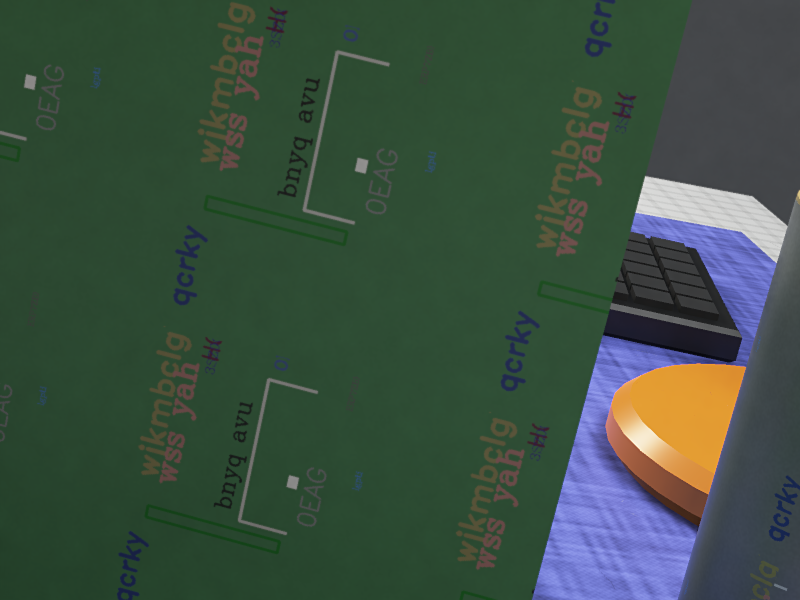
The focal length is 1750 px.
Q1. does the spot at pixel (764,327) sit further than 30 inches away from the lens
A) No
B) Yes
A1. A

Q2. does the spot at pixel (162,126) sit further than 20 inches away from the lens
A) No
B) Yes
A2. A

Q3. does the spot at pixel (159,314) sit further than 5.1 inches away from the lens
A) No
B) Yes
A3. B

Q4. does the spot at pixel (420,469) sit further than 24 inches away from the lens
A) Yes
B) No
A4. B

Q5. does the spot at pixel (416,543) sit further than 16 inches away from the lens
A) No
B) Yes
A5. A

